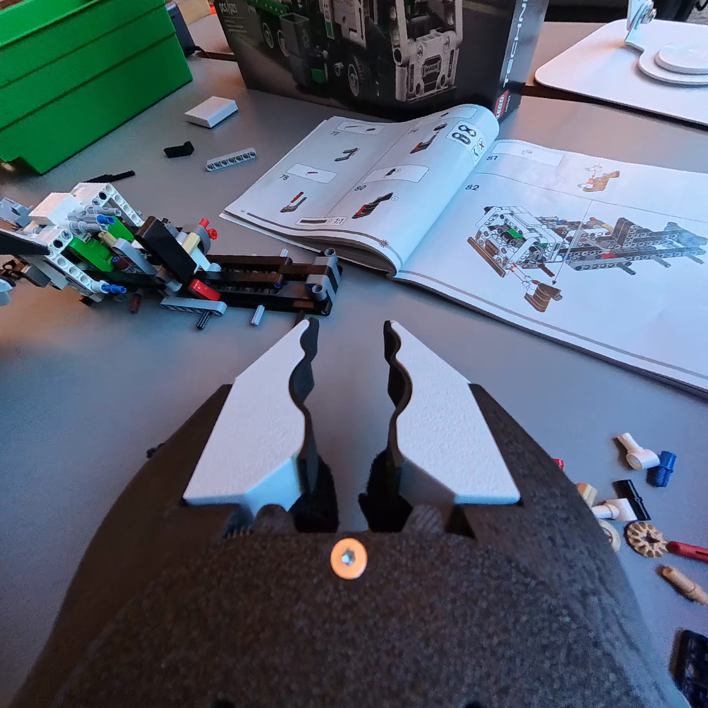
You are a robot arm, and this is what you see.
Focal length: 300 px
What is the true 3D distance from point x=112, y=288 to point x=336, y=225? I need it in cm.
16.4
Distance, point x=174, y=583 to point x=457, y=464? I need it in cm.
5.8
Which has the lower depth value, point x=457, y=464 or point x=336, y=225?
point x=457, y=464
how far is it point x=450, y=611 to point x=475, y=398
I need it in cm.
5.5
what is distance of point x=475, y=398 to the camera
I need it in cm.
8.8
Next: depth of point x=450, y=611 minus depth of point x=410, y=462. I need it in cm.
-2.6
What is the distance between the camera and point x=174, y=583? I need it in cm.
4.7
